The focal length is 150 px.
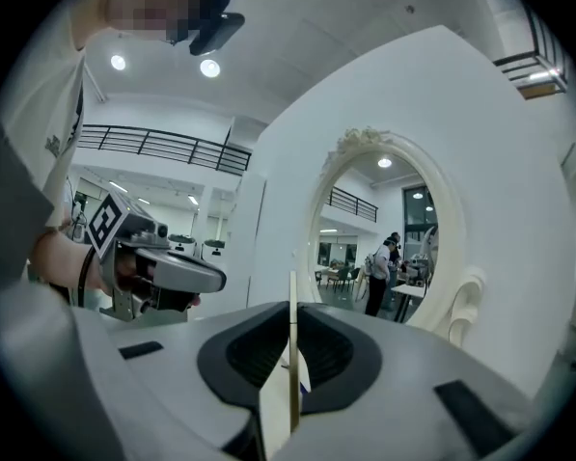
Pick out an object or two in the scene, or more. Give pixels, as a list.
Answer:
- thin pale stick (293, 353)

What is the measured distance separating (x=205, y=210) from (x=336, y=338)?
3.743 metres

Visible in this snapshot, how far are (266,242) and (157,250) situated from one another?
0.959m

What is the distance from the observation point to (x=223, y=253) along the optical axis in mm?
2631

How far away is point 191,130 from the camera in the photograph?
3.110 m

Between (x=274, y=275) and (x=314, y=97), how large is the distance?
1.229 meters

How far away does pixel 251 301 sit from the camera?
1.295m

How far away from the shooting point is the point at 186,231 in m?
4.626

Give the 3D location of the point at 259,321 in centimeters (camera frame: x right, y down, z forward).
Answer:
(-1.7, 5.1, 7.3)

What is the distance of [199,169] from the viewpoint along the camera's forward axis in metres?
3.109

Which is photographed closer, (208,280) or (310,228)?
(208,280)

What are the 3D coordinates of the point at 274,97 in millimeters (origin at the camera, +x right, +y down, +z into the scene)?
(-457, -4157, 3633)

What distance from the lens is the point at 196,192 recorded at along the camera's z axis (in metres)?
3.722

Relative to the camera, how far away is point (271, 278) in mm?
894

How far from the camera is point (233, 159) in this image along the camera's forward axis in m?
3.573

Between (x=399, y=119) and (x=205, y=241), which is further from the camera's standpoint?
(x=205, y=241)

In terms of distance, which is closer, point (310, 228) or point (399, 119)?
point (399, 119)

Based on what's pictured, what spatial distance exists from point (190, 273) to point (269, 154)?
1.730m
